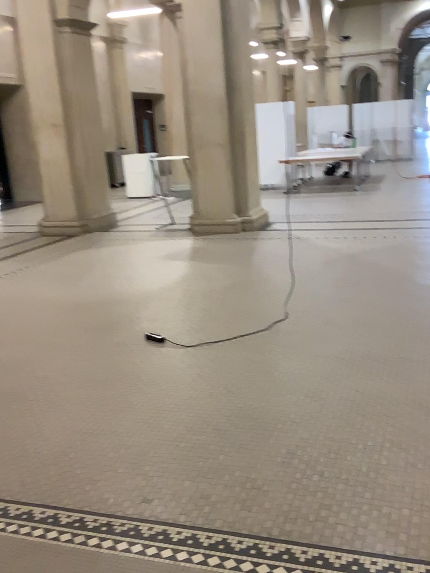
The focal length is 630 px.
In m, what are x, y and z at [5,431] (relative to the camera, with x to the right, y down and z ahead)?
(-1.13, 0.78, 3.45)

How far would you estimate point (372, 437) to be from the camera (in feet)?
10.0

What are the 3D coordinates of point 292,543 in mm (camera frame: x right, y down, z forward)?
(290, 960, 2340)

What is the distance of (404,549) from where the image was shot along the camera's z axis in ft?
7.38

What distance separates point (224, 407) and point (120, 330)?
5.45ft

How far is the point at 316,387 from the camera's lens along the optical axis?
3.69m

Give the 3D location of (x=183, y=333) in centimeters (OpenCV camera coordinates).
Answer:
(-24, 36, 479)

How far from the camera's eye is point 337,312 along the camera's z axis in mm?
4927

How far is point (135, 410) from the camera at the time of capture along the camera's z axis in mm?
3573

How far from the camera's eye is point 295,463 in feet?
9.47

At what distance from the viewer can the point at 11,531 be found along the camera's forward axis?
258cm

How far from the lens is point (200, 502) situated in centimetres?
265

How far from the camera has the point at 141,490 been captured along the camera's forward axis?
9.11ft

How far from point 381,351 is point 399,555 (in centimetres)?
203
